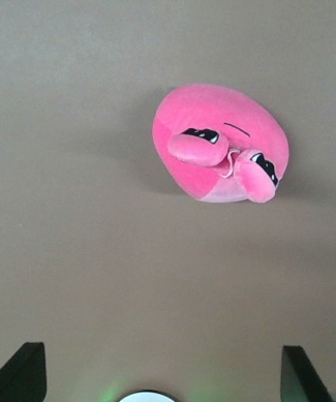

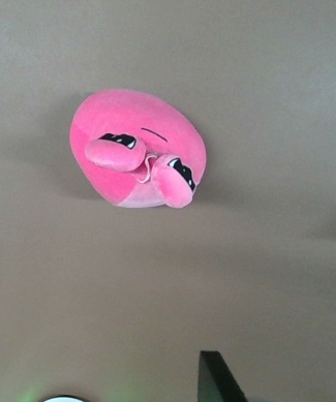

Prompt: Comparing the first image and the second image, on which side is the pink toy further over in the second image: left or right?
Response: left

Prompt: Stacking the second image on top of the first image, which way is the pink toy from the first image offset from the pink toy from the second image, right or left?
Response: right

